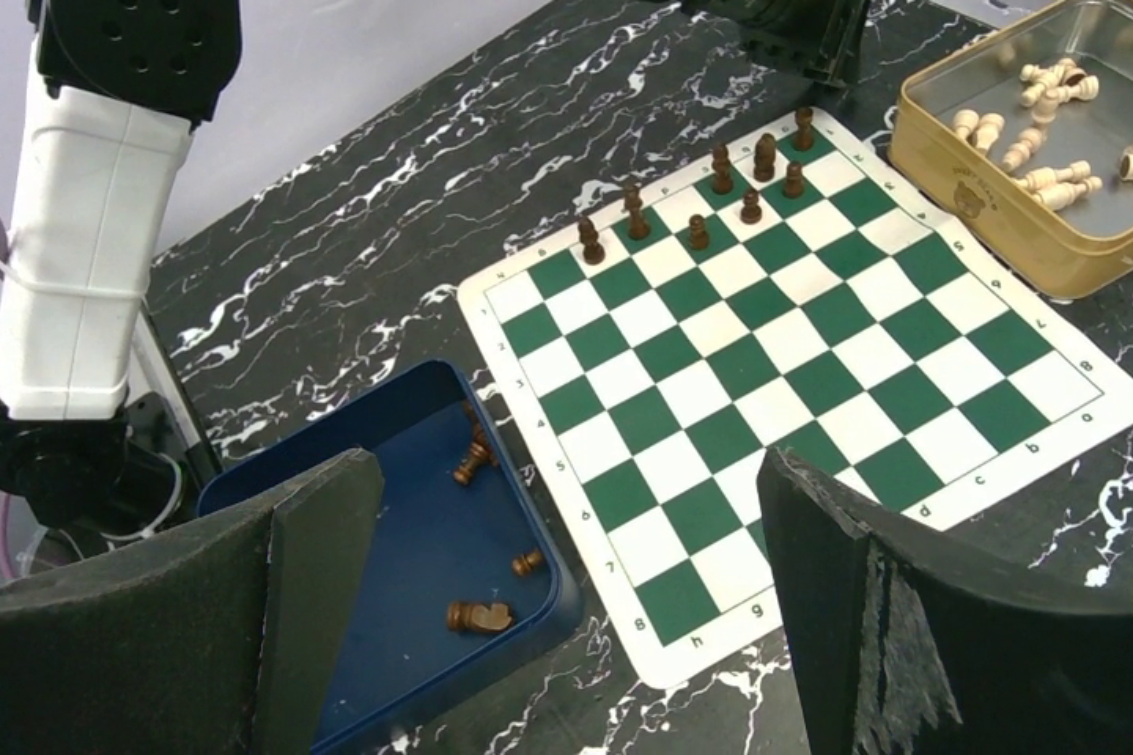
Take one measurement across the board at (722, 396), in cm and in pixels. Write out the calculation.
Actual size ≈ 33.2 cm
Endpoints: (552, 493), (983, 248)
Apparent size = sqrt((983 - 552)^2 + (493 - 248)^2) = 496 px
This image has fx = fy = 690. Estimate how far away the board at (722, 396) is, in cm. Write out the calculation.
Depth = focal length * actual size / apparent size = 690 * 33.2 / 496 = 46.2 cm
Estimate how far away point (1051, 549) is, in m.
0.362
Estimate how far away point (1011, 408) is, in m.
0.403
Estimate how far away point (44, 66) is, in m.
0.272
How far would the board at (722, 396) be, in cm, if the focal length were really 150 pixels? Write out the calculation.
Depth = focal length * actual size / apparent size = 150 * 33.2 / 496 = 10.0 cm
